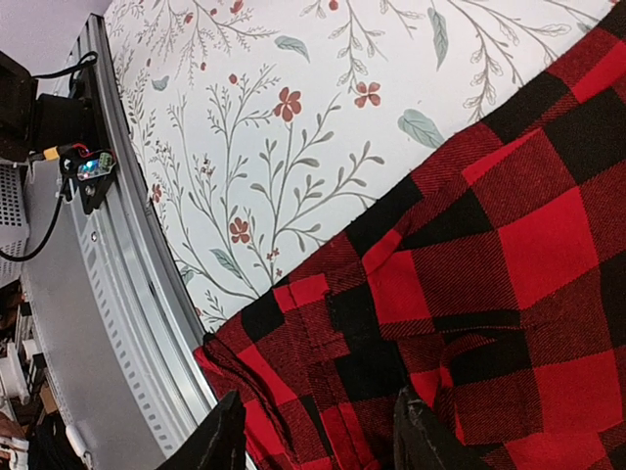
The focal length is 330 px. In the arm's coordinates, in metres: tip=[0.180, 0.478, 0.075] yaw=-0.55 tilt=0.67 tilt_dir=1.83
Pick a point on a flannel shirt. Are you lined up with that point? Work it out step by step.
Flannel shirt: at (472, 291)
Where the gripper would land if lowered vertically: (372, 356)
Offset right in the image: about 0.040 m
Offset up in the image: about 0.029 m
Image right, in the arm's axes = (cos(yaw), sin(yaw)) = (cos(-0.55), sin(-0.55)) = (0.853, -0.523)
Image up, in the arm's axes = (-sin(yaw), cos(yaw)) = (0.523, 0.853)
Move = offset right * image right + offset up * image up = 0.040 * (0.853, -0.523) + 0.029 * (0.523, 0.853) = (0.049, 0.004) m
Goal = tip + move = (0.180, 0.478) + (0.049, 0.004) = (0.229, 0.482) m
Distance to move = sqrt(0.049^2 + 0.004^2) = 0.049 m
Lined up (within 0.02 m)? 0.049 >= 0.02, so no
